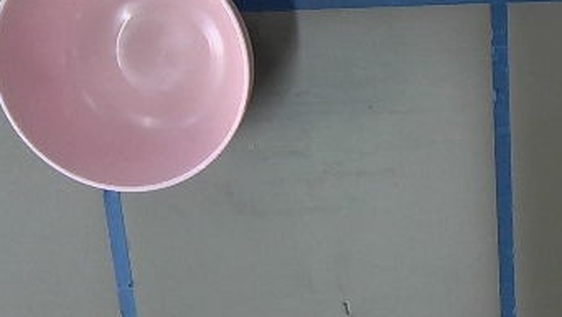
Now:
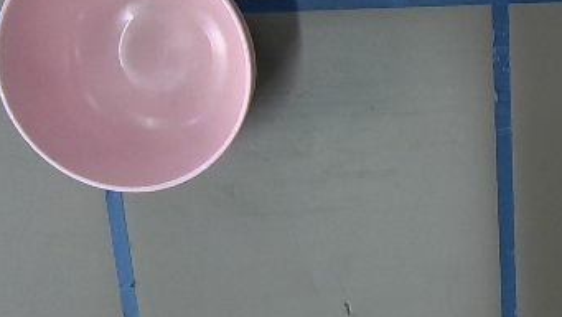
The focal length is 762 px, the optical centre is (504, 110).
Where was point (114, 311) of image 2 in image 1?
[112, 311]
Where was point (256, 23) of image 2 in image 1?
[254, 23]
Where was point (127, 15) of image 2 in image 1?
[125, 14]
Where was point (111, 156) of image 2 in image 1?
[108, 155]
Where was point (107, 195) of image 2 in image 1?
[105, 195]
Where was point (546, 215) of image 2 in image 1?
[545, 214]
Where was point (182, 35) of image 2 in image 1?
[179, 34]
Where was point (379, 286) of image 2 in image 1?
[378, 286]
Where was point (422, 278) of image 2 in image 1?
[421, 277]
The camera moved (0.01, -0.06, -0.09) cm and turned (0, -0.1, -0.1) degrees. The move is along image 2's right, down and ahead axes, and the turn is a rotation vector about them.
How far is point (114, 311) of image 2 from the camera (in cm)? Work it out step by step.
Match in image 1: (112, 311)
Lens distortion: small
With the camera's turn undone = (112, 311) rotated by (0, 0.1, 0.1) degrees = (113, 310)
Disparity in x = 113 - 114 = -1 px, too small to triangulate
Depth ≈ 48.5 cm
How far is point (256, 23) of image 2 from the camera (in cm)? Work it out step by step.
Match in image 1: (254, 23)
Lens distortion: small
With the camera's turn undone = (254, 23) rotated by (0, 0.1, 0.1) degrees = (256, 23)
Disparity in x = 256 - 256 = 0 px, too small to triangulate
Depth ≈ 45.1 cm
